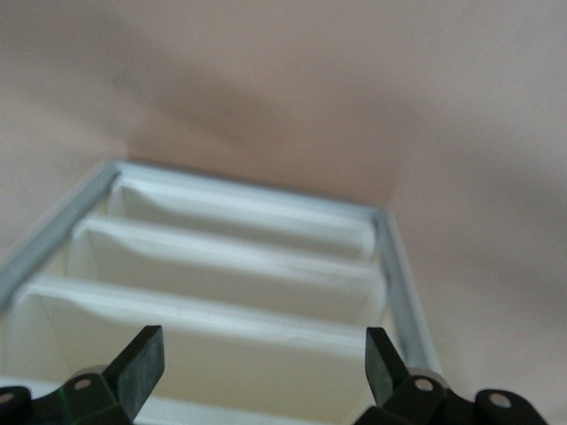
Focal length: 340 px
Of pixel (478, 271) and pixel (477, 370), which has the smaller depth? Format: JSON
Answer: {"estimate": "pixel (478, 271)"}
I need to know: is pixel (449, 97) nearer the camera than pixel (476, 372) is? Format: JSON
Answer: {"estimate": true}
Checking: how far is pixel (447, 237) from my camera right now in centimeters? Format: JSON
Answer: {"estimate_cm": 36.4}
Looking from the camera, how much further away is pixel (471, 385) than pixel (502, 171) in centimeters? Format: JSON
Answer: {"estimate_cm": 22.3}
